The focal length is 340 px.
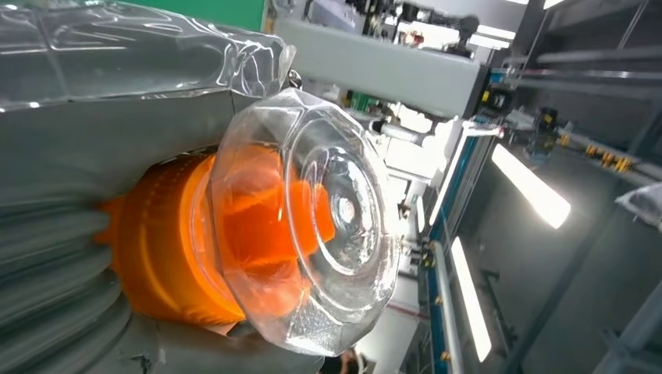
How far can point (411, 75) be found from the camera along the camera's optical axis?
1358 mm

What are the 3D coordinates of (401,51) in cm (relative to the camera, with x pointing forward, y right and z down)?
(134.4, 27.8, -53.2)

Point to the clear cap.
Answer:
(311, 225)

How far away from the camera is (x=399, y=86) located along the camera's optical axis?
1379mm

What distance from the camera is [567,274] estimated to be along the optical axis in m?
2.775

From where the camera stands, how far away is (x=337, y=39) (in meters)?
1.359

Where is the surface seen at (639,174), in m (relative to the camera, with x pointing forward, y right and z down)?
(1.862, 1.718, -0.054)

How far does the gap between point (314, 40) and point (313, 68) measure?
0.358 feet

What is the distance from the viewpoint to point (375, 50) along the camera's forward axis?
4.444 ft

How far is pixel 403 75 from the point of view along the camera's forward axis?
1364 millimetres

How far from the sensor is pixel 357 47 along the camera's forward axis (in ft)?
4.466

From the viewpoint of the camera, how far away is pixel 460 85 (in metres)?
1.333
